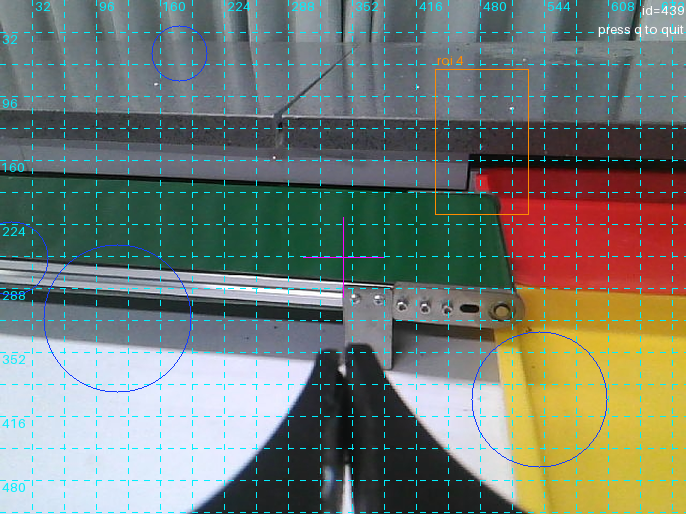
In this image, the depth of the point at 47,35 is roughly 54.6in.
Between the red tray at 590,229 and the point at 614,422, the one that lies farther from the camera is the red tray at 590,229.
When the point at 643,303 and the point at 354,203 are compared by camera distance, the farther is the point at 354,203.
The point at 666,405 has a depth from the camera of 13.0in.
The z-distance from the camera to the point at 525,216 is 22.6in.
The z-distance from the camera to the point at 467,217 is 16.5in.
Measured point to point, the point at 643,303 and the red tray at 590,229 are 6.8in apart.
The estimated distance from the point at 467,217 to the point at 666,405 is 7.1in.
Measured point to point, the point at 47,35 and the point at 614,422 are 61.2in apart.
